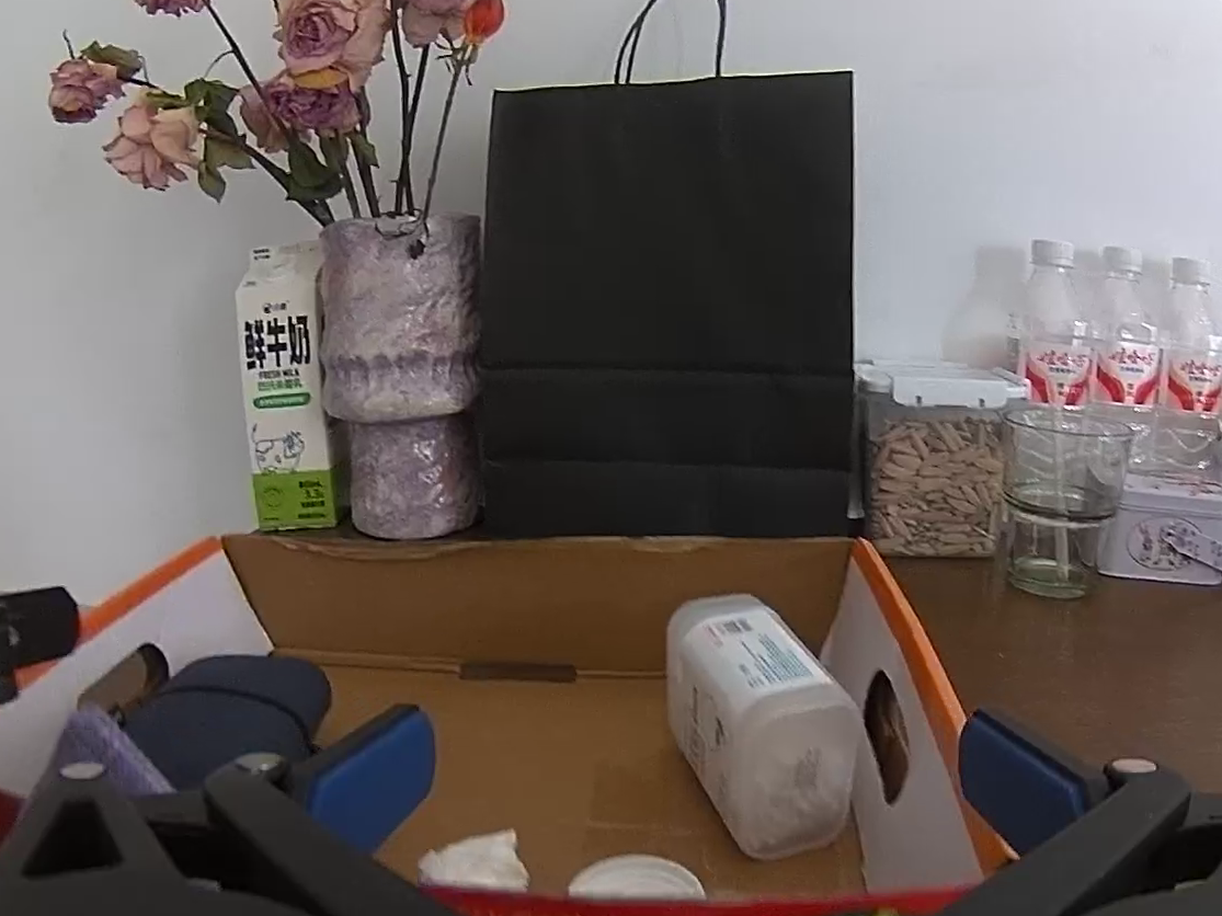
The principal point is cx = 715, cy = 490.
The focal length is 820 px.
[request] Assuming the axes x right, y down, z forward, what is the location of the white plastic bottle in centimetres relative to the camera?
[reply] [1.9, 6.2, 25.2]
